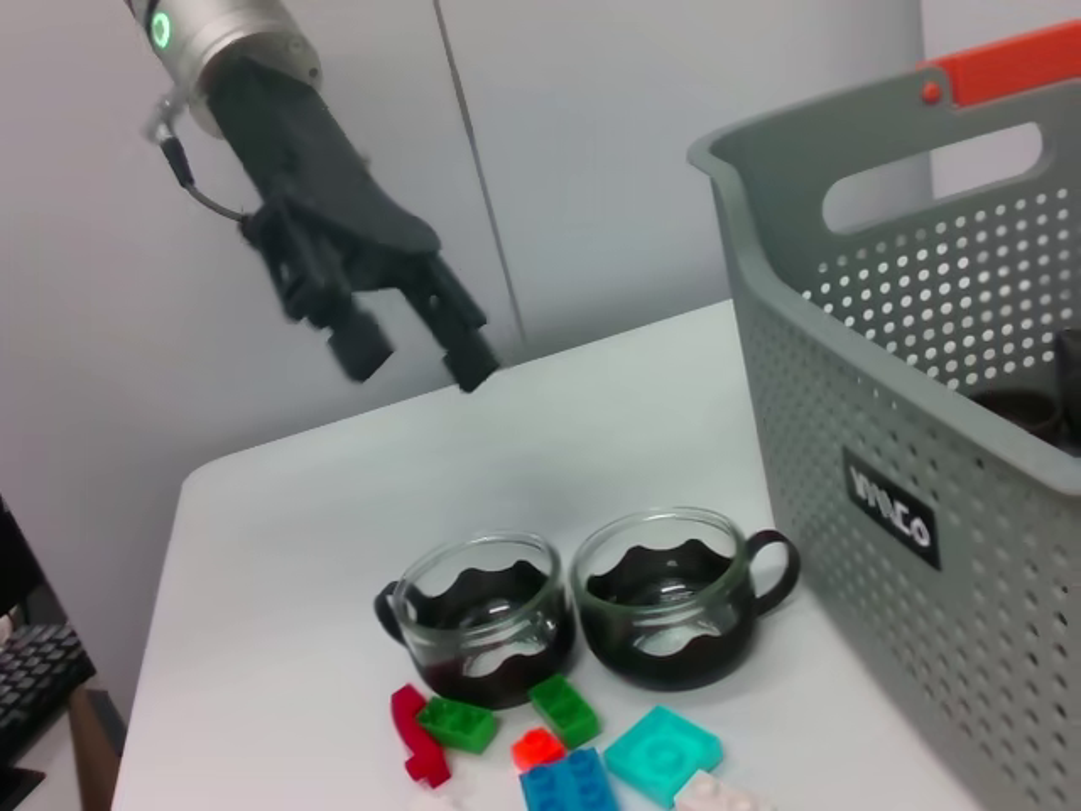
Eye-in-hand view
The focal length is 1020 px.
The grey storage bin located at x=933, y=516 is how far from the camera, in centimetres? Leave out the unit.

30.0

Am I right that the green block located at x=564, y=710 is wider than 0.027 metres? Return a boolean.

false

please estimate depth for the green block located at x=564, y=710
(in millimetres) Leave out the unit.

416

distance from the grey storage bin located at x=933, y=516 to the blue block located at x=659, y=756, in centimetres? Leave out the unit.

14.8

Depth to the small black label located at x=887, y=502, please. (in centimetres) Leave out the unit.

32.9

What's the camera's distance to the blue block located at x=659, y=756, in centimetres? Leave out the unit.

38.5

